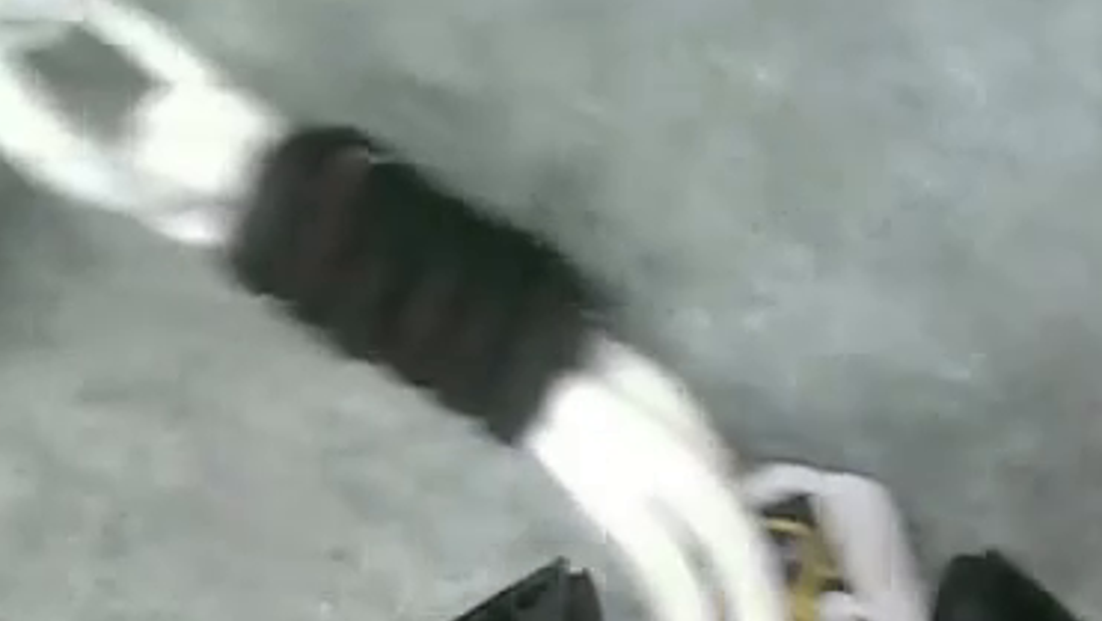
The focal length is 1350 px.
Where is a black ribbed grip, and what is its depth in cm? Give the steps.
Location: (426, 286)
Endpoints: (256, 188), (568, 368)
Size in the image = sqrt((568 - 256)^2 + (368 - 188)^2) = 360 px
True size: about 3.0 cm
Distance = focal length * true size / size in the image = 1350 * 3.0 / 360 = 11.2 cm
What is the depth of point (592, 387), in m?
0.123
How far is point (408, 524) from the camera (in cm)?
13.3
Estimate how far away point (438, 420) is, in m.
0.127
